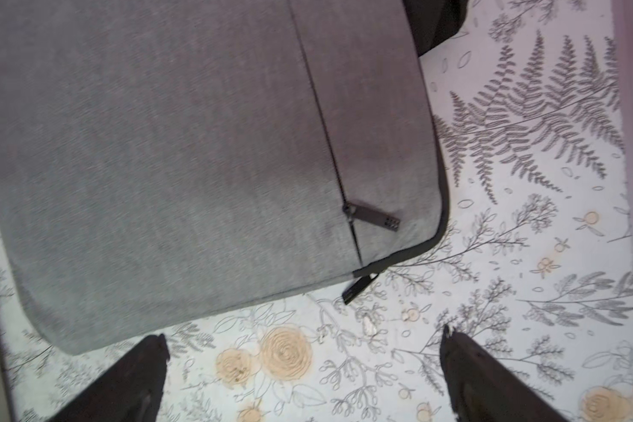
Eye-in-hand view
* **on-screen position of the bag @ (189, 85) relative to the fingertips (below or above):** Above
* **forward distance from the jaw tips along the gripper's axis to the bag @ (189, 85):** 12 cm
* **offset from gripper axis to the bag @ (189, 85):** Left by 7 cm; up by 6 cm
